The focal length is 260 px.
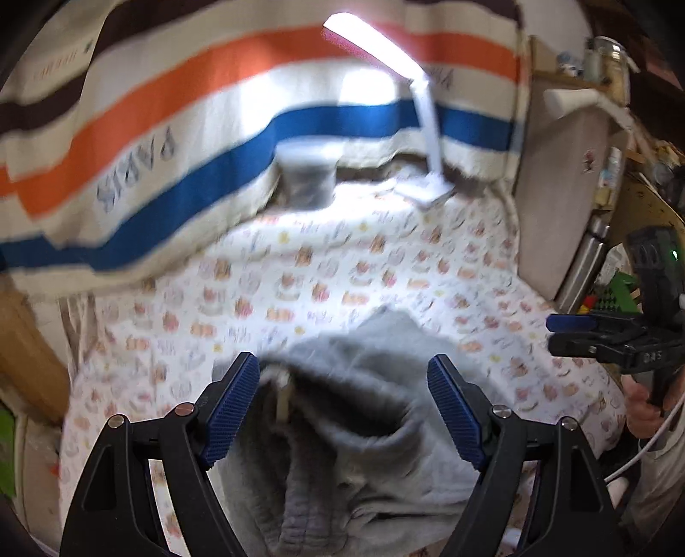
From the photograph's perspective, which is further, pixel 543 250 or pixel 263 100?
pixel 543 250

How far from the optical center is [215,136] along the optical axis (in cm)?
25.9

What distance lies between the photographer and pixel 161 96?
0.625ft

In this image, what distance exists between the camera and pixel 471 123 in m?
0.336

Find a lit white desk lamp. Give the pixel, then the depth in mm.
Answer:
(430, 128), 374 mm

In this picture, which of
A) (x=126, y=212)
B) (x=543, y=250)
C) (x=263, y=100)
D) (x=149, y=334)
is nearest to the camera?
(x=126, y=212)

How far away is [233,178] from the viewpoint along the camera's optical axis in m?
0.310

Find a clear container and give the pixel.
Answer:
(306, 180)

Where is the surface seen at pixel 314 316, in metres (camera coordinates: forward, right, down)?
(0.425, -0.045, 0.051)

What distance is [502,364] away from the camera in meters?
0.336

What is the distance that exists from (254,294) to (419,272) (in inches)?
12.33

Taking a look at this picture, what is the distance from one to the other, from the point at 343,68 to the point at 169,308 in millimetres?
464

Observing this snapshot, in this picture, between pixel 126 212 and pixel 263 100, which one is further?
pixel 263 100

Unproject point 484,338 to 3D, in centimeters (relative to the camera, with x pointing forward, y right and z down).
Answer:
(38.3, 23.7, 8.7)

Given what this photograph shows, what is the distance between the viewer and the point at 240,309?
15.97 inches

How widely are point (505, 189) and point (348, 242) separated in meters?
0.401

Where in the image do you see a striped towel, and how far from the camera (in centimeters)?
(171, 142), 22.9 centimeters

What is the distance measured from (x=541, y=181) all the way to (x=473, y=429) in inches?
23.39

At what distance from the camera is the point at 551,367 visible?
31.1cm

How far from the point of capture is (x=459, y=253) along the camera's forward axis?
523mm
